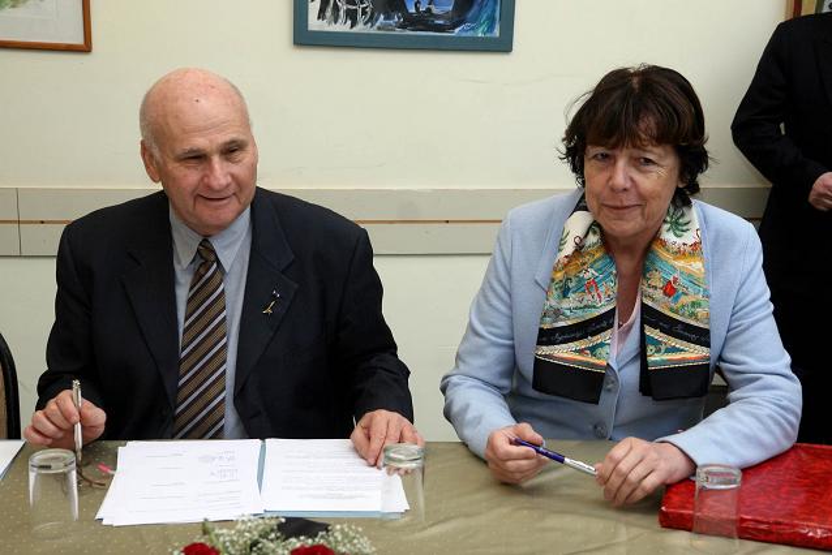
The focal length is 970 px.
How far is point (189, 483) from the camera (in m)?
1.772
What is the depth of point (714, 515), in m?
1.621
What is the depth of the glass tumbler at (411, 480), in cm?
170.4
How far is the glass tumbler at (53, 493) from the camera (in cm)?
163.5
